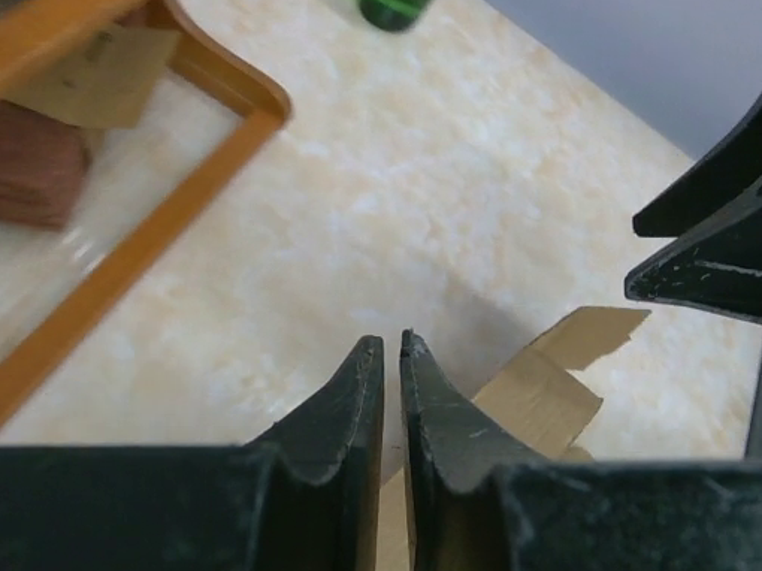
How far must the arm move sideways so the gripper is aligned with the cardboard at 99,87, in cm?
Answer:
Left 15.8 cm
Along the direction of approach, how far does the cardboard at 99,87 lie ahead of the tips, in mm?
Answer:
~195 mm
